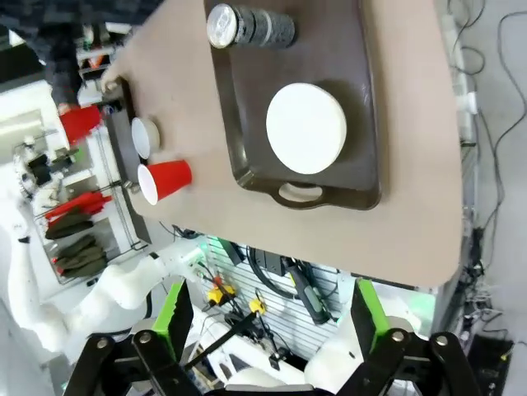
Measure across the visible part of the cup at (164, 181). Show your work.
Physical span: about 7.9 cm
Edges: (163, 162), (166, 195)
Span in pixels = sqrt((166 - 163)^2 + (195 - 162)^2) = 33 px
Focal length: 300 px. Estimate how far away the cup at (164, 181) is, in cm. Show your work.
Distance from the camera = focal length * physical span / span in pixels = 300 * 7.9 / 33 = 71.8 cm
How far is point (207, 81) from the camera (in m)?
0.547
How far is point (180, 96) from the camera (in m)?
0.634
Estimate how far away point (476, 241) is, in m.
1.059
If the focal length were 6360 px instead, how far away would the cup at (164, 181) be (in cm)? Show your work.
Distance from the camera = focal length * physical span / span in pixels = 6360 * 7.9 / 33 = 1522.5 cm
